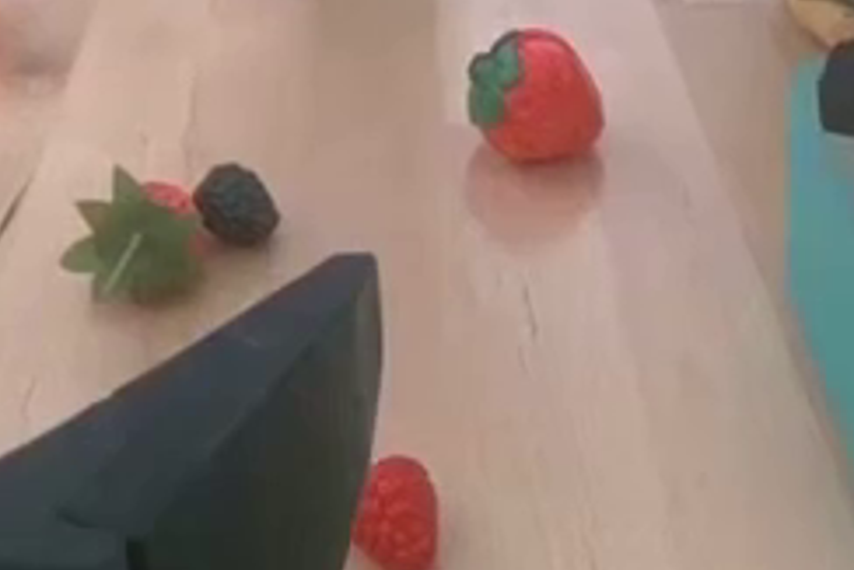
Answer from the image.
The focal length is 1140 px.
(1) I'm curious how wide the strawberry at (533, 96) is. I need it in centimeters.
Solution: My estimate is 4.1 centimeters.
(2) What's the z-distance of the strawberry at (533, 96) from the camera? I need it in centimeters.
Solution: Around 38.1 centimeters.
